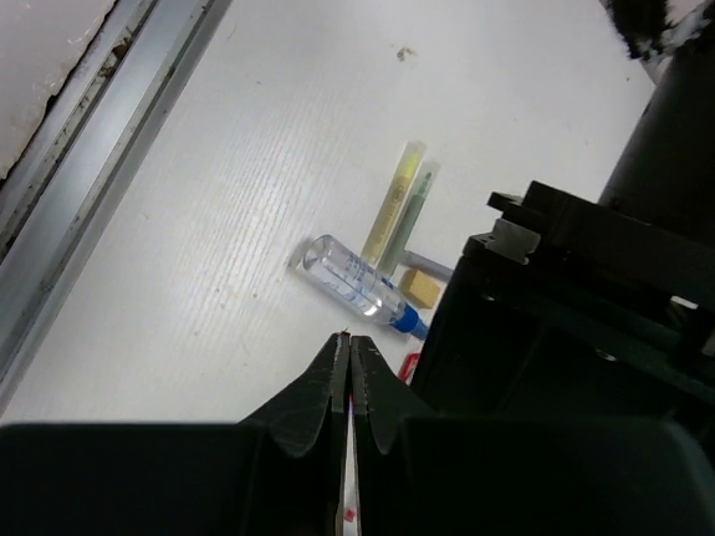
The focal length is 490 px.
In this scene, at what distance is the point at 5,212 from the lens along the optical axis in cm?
26.7

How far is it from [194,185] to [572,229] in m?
0.275

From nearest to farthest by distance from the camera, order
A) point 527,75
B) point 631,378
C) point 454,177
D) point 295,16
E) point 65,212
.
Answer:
point 631,378 → point 65,212 → point 295,16 → point 454,177 → point 527,75

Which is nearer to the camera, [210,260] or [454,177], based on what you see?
[210,260]

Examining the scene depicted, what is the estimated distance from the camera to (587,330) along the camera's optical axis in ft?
0.343

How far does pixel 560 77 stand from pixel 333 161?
1.118ft

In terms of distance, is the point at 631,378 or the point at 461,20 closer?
the point at 631,378

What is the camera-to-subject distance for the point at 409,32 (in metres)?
0.434

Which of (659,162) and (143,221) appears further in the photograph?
(143,221)

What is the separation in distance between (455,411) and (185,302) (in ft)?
0.752

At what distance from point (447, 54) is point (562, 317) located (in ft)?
1.355

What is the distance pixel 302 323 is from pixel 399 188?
143 mm

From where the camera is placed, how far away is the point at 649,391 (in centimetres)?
10.8

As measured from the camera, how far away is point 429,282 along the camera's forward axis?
42.8 centimetres

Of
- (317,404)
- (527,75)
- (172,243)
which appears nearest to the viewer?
(317,404)

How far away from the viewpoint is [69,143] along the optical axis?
0.939 ft

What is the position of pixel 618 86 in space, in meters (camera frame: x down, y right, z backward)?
(-0.239, 0.344, -0.649)

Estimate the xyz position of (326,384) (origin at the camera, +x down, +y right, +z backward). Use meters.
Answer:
(0.024, -0.006, -0.099)

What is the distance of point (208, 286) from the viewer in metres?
0.326

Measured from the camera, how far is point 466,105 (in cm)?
47.5

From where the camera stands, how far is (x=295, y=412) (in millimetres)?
85

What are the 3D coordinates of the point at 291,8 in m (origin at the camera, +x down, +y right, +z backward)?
(-0.194, -0.049, -0.366)
